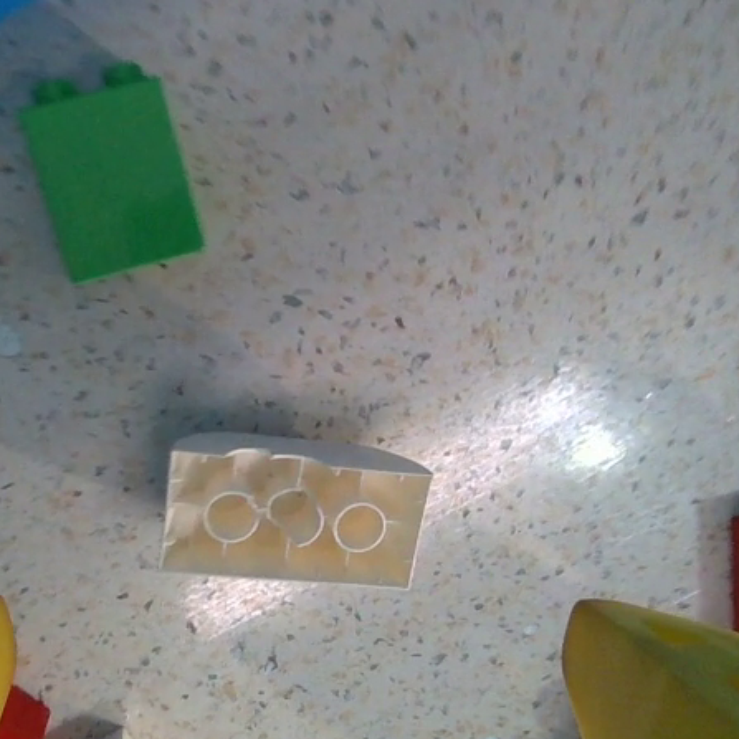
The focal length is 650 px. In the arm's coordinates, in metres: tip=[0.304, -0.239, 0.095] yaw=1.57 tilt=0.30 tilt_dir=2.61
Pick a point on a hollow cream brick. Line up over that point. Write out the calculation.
Hollow cream brick: pixel (295, 516)
Where the gripper would land: (246, 482)
Gap right in the image ≈ 0.012 m
Gap up in the image ≈ -0.009 m
Image right, in the arm's axes = (cos(yaw), sin(yaw)) = (cos(1.57), sin(1.57)) = (0.001, 1.000)
Image up, in the arm's axes = (-sin(yaw), cos(yaw)) = (-1.000, 0.001)
Move = gap right · image right + gap up · image up = 0.012 · (0.001, 1.000) + (-0.009) · (-1.000, 0.001) = (0.009, 0.012) m
Goal = tip + move = (0.304, -0.239) + (0.009, 0.012) = (0.313, -0.227) m
Distance to move = √(0.009² + 0.012²) = 0.015 m
Lined up to begin with (within 0.02 m)? 0.015 < 0.02, so yes
